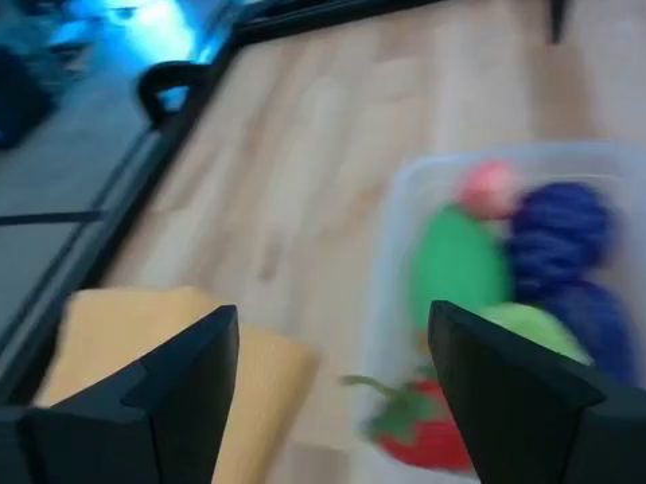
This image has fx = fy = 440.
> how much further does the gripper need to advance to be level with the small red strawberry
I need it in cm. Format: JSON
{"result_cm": 2.3}
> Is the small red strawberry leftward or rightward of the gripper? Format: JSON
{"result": "right"}
